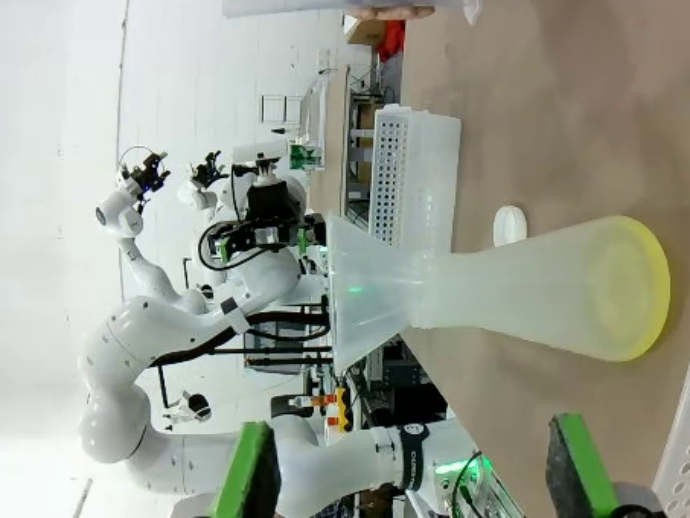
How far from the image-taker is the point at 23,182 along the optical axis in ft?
13.322

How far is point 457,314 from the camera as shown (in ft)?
1.043

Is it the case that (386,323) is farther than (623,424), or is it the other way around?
(623,424)

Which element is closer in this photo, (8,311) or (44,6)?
(44,6)

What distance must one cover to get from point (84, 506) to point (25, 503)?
434 millimetres

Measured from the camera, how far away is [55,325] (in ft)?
14.231

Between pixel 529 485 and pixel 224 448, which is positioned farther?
pixel 224 448

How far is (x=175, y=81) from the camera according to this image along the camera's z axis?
4088 millimetres

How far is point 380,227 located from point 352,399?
1.324 meters

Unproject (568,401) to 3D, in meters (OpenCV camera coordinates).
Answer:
(0.196, 0.124, 0.444)

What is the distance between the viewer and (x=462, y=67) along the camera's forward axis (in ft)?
2.291

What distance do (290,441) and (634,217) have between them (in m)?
0.713

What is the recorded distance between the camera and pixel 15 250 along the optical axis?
4.140 m

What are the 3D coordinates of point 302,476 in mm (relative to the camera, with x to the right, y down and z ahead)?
(-73, 348, 840)

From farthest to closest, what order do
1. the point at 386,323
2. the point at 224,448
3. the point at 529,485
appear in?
1. the point at 224,448
2. the point at 529,485
3. the point at 386,323

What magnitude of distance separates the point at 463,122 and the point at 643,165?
0.371 m

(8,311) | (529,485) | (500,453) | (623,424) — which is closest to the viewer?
(623,424)

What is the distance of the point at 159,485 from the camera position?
83.8 cm

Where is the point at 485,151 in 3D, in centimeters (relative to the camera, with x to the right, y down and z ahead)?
(16.4, -12.9, 63.1)

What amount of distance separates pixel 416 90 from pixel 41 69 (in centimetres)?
417.7

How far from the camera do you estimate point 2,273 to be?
4128 mm

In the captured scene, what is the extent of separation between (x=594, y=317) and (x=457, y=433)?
2.248 feet

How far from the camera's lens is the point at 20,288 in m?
4.199
